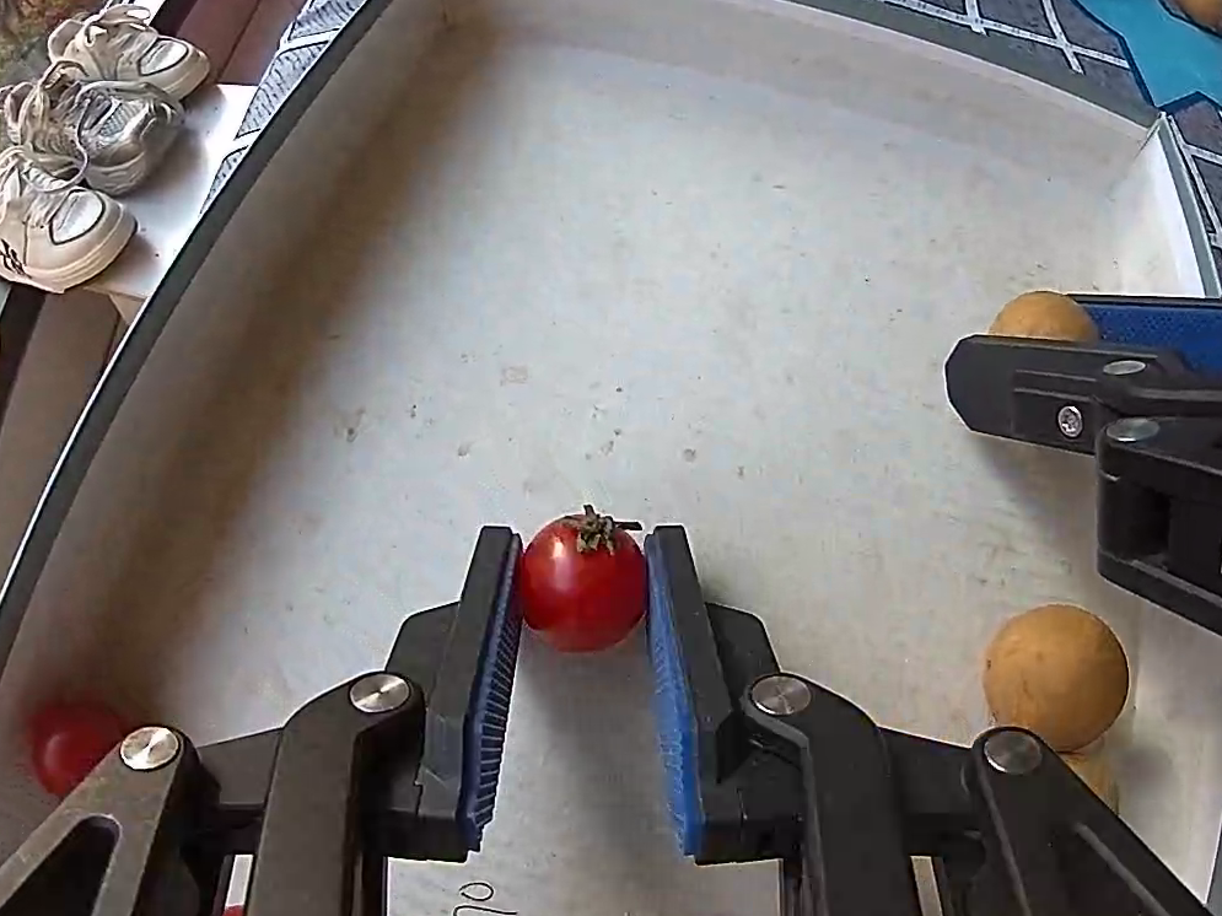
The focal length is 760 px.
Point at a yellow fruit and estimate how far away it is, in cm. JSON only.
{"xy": [1056, 666], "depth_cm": 9.9}
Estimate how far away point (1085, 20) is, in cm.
23.3
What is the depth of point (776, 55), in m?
0.188
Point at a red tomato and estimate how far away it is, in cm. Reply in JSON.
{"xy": [579, 577], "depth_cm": 10.7}
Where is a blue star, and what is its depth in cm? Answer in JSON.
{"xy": [1179, 62], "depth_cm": 22.6}
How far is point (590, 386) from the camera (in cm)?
14.9
